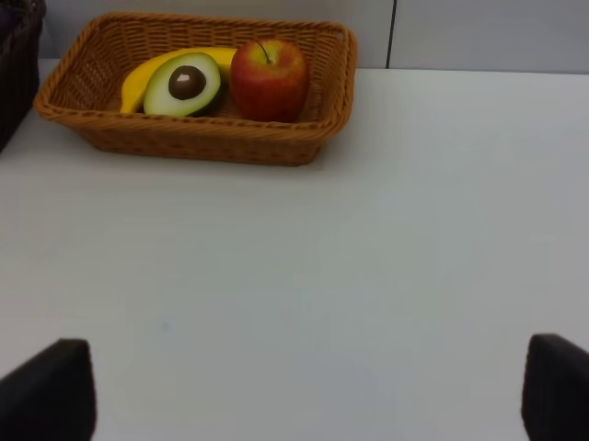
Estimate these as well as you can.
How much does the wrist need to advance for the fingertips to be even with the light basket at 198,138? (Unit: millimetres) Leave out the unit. 431
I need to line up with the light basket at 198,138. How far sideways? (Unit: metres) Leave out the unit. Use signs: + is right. -0.084
